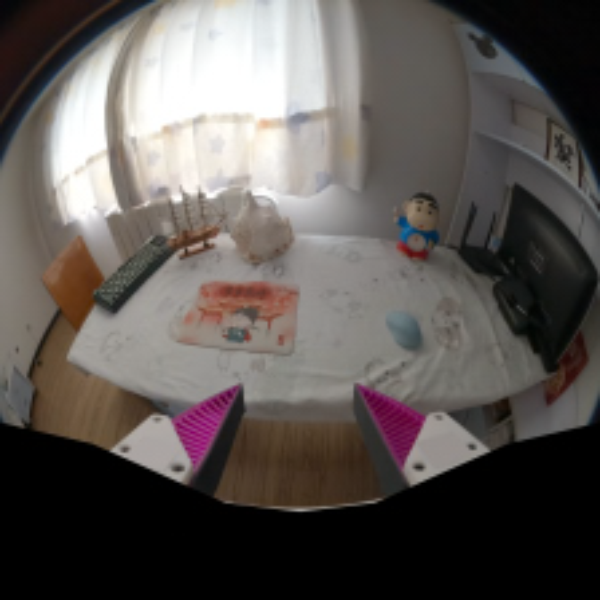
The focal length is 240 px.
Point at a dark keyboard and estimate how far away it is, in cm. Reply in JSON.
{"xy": [129, 274], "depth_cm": 56.7}
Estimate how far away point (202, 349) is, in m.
0.450
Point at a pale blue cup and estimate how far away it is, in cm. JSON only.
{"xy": [405, 328], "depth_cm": 46.0}
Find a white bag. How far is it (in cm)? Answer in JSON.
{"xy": [261, 229], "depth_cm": 62.0}
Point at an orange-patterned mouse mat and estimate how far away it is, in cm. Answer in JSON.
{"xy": [242, 317], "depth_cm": 51.8}
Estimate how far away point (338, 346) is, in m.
0.467
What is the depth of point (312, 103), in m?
0.582
